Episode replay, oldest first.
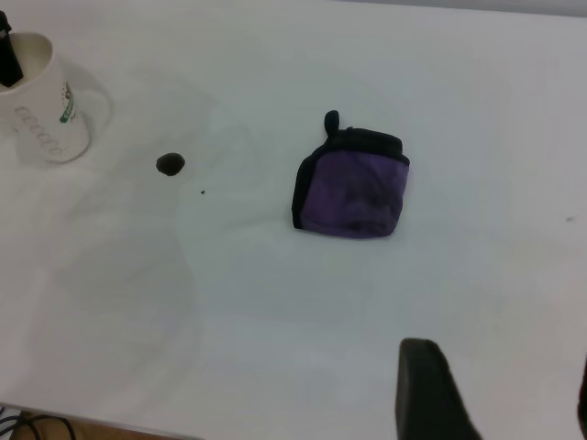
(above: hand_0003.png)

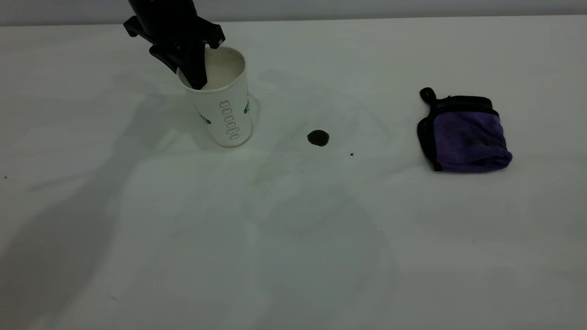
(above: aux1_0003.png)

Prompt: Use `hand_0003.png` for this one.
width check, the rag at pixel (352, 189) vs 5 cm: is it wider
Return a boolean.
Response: true

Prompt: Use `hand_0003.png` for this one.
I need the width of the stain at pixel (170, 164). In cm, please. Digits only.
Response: 3.0

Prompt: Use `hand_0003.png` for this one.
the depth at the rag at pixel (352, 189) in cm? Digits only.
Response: 55.9

